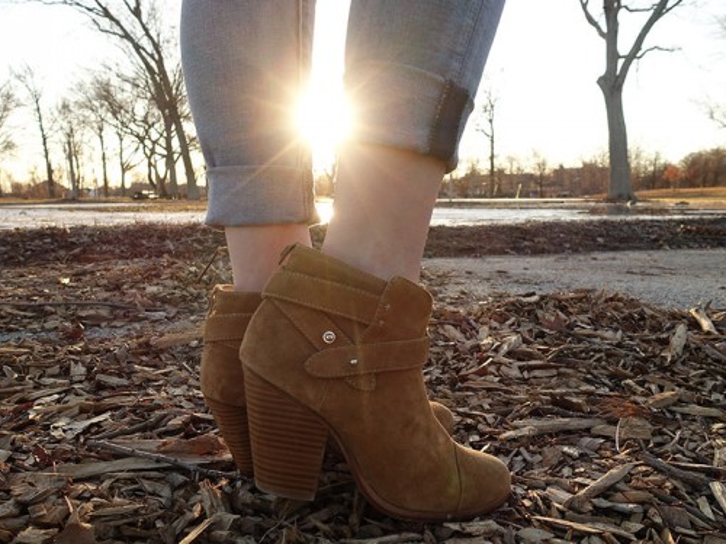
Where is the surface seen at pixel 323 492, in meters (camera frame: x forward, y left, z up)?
(0.98, 0.07, -0.36)

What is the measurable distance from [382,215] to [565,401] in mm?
766

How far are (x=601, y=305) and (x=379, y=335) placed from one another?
1.57 metres

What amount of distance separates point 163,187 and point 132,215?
32485 mm

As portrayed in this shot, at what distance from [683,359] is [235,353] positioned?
130cm

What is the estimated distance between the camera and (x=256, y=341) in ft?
2.87

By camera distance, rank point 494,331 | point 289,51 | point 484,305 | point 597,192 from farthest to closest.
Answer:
point 597,192 > point 484,305 > point 494,331 > point 289,51

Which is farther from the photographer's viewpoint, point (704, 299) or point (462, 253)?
point (462, 253)

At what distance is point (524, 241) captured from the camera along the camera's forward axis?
16.9 ft

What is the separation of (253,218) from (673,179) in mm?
63281

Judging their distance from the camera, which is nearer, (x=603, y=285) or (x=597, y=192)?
(x=603, y=285)

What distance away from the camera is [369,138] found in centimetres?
83

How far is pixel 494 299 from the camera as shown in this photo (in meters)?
2.66

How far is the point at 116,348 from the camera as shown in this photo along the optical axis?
6.13 feet

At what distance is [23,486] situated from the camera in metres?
0.99

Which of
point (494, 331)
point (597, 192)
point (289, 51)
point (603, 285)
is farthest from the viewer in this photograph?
point (597, 192)

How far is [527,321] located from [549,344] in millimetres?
264

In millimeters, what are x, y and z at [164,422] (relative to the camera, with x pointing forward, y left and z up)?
(1275, 418, -319)

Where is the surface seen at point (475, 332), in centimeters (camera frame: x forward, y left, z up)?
(194, -37, -20)

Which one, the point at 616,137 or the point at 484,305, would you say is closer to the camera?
the point at 484,305

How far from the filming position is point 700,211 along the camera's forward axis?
998cm

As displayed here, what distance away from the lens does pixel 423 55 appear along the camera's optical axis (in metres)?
0.81

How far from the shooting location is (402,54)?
2.66ft
